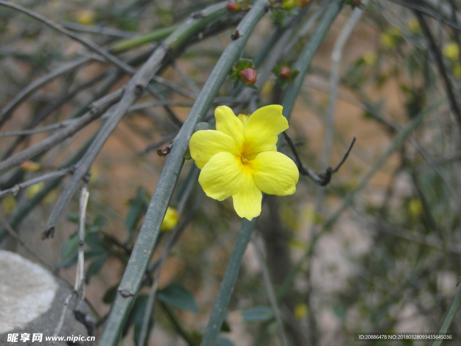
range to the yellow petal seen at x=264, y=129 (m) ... 0.161
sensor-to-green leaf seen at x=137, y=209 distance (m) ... 0.237
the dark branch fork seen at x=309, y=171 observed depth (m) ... 0.176
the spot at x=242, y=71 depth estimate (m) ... 0.174
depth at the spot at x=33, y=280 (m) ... 0.189
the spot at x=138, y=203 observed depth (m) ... 0.238
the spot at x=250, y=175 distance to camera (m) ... 0.160
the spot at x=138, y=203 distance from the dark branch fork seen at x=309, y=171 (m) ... 0.098
